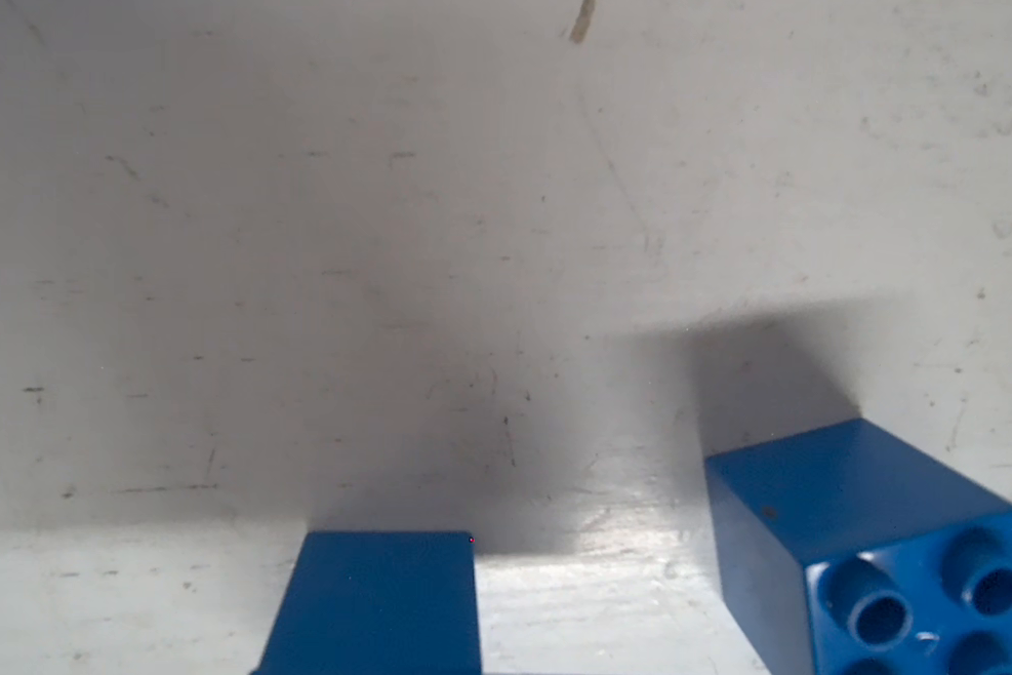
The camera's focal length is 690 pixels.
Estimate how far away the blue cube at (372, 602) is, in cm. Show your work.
Actual span ≈ 3.0 cm
Opposite edges: (282, 602), (475, 604)
Span in pixels = √((475 - 282)² + (604 - 602)²) = 193 px
Depth = focal length × actual span / span in pixels = 690 × 3.0 / 193 = 10.7 cm
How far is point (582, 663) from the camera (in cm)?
14.2
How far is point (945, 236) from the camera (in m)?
0.12
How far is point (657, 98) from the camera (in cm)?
11.3
